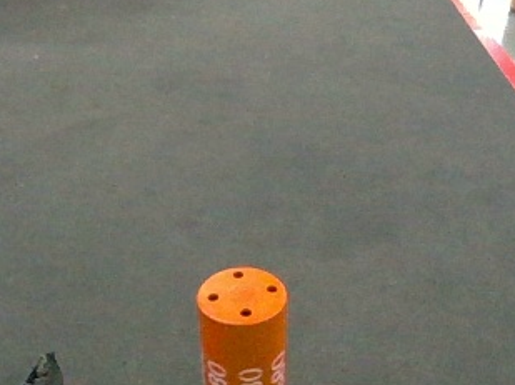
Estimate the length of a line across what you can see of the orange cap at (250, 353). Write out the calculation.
Actual size ≈ 4.2 cm
Edges: (202, 353), (287, 353)
Apparent size = 287 − 202 = 85 px
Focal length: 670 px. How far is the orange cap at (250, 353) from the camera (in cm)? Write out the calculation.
Distance = focal length × actual size ÷ apparent size = 670 × 4.2 ÷ 85 = 33.1 cm
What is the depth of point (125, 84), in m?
0.838
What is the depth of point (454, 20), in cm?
111.3
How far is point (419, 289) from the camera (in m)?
0.463
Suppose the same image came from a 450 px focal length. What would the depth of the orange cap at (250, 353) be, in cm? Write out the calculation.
Distance = focal length × actual size ÷ apparent size = 450 × 4.2 ÷ 85 = 22.2 cm
